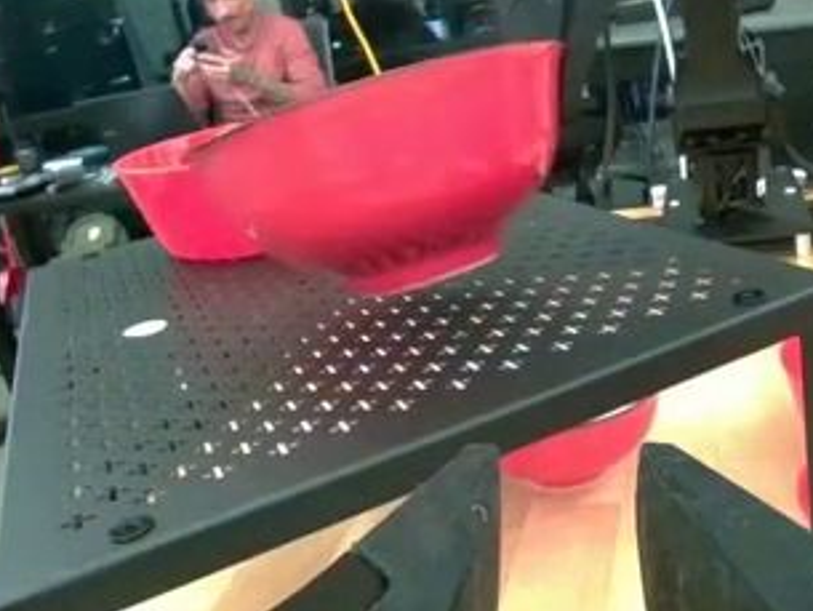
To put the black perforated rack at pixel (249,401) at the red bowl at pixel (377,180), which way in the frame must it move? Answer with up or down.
Up

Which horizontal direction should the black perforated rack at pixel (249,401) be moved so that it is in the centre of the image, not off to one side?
Right

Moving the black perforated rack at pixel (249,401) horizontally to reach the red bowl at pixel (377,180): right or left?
Right

